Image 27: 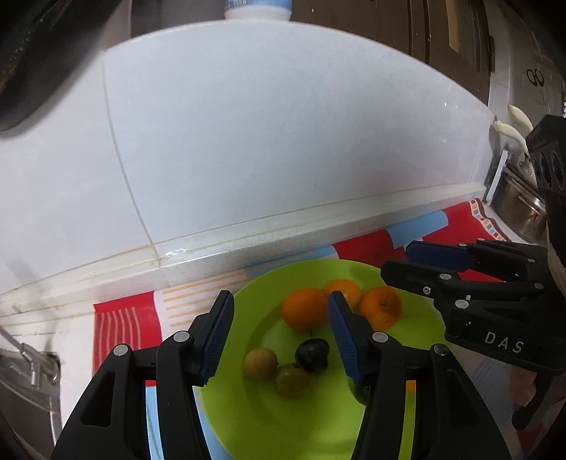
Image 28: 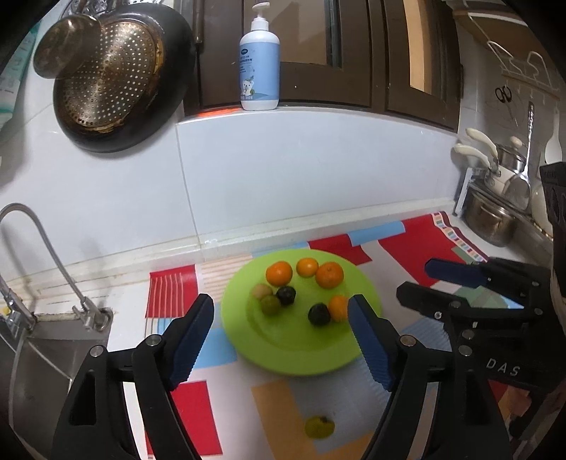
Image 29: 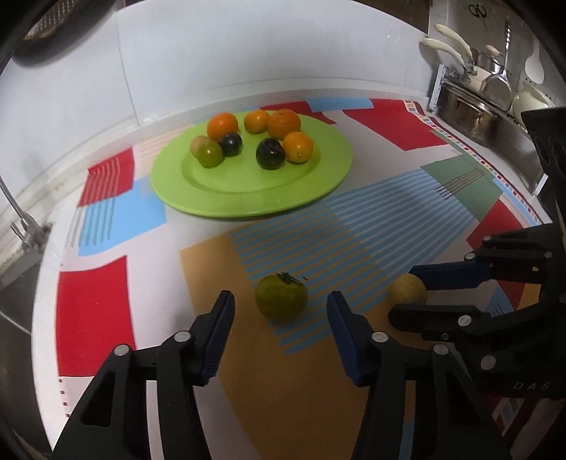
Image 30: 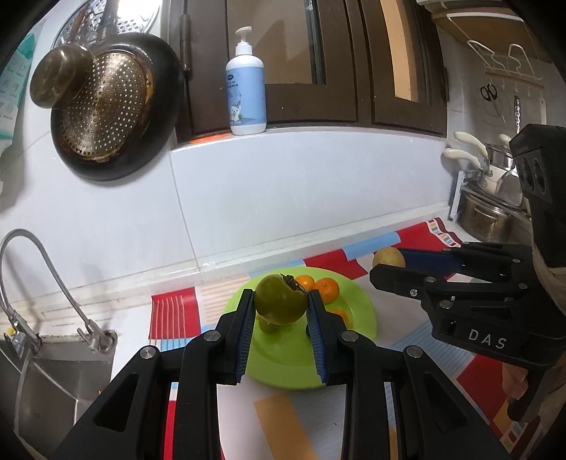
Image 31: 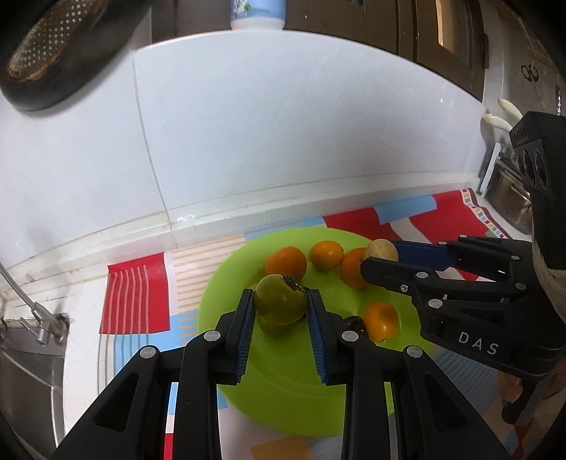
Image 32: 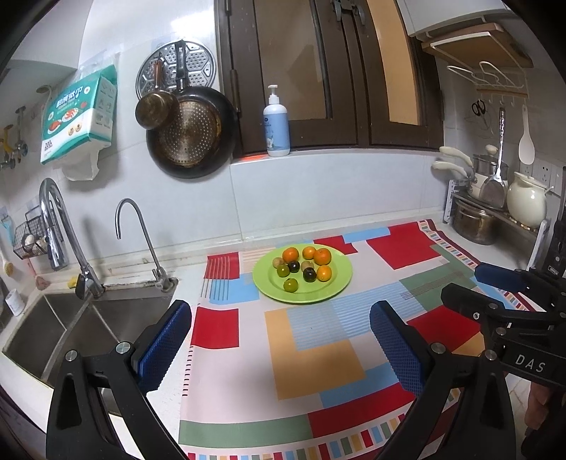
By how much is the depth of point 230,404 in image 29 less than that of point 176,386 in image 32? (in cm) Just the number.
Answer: 15.5
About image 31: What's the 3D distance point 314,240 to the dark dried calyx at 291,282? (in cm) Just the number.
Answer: 13.9
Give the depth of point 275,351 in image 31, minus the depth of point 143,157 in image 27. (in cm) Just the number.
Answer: 2.9
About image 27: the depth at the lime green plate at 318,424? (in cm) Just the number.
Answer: 11.7
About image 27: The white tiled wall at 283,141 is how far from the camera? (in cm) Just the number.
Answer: 17.1
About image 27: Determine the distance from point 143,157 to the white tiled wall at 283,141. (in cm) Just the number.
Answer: 11.6
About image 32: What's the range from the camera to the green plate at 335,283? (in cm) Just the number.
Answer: 42.4
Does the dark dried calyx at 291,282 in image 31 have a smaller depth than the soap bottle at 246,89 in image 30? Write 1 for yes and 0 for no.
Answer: 1
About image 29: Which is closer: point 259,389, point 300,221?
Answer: point 259,389
